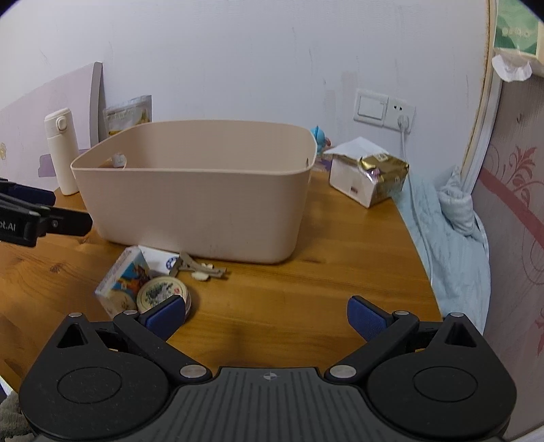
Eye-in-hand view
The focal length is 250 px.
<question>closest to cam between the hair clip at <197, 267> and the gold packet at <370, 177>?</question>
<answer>the hair clip</answer>
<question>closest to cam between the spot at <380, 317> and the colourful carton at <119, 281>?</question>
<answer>the spot at <380, 317></answer>
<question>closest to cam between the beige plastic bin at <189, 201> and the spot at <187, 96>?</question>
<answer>the beige plastic bin at <189, 201></answer>
